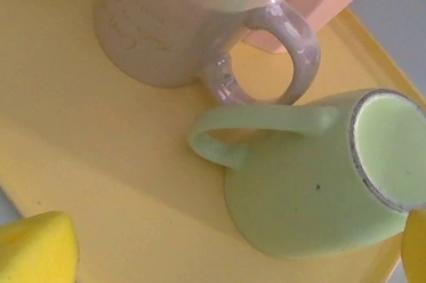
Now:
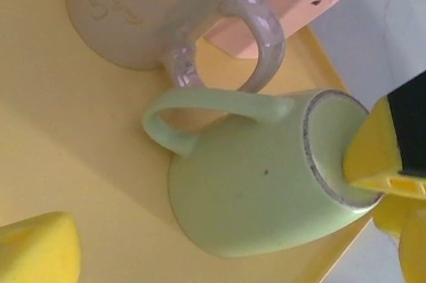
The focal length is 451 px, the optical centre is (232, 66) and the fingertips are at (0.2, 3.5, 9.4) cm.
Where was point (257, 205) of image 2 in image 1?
[314, 217]
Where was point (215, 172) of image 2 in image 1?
[268, 186]
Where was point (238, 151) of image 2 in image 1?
[287, 164]
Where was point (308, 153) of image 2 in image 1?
[358, 165]
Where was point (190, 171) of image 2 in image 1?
[244, 185]
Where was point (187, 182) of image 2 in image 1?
[243, 195]
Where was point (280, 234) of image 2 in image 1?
[342, 240]
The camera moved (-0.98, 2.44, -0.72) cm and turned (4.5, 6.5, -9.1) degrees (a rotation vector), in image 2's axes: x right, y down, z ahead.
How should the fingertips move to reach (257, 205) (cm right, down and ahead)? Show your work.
Match in image 1: (314, 217)
Lens distortion: small
With the camera's turn undone = (314, 217) rotated by (-4.5, -6.5, 9.1) degrees = (236, 263)
Disparity in y = 263 − 205 = 58 px
Pixels from centre = 263 − 66 = 197 px
Depth = (focal length × move down − pixels from centre × move ahead) / disparity = (451 × 2.44 − 197 × (-0.72)) / 58 = (1100.44 − (-141.84)) / 58 = 1242.28 / 58 = 21.4 cm
Right of the camera = (x − centre x) × depth / focal length = (257 − 232) × 21.4 / 451 = 1.2 cm
Down from the camera = (y − centre y) × depth / focal length = (205 − 66) × 21.4 / 451 = 6.6 cm
From the fingertips = (right, down, depth) − fingertips = (1.2, 6.6, 21.4) − (0.2, 3.5, 9.4) = (1.0, 3.1, 12.0) cm
Between the fingers? no
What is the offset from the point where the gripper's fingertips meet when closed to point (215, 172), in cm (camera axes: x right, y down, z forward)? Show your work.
Match in image 1: (268, 186)
Lens distortion: small
With the camera's turn undone = (268, 186) rotated by (-4.5, -6.5, 9.1) degrees = (194, 225)
Disparity in y = 225 − 172 = 53 px
Pixels from centre = 225 − 66 = 159 px
Depth = (focal length × move down − pixels from centre × move ahead) / disparity = (451 × 2.44 − 159 × (-0.72)) / 53 = (1100.44 − (-114.48)) / 53 = 1214.92 / 53 = 22.9 cm
Right of the camera = (x − centre x) × depth / focal length = (215 − 232) × 22.9 / 451 = -0.9 cm
Down from the camera = (y − centre y) × depth / focal length = (172 − 66) × 22.9 / 451 = 5.4 cm
From the fingertips = (right, down, depth) − fingertips = (-0.9, 5.4, 22.9) − (0.2, 3.5, 9.4) = (-1.1, 1.9, 13.5) cm
Between the fingers? no
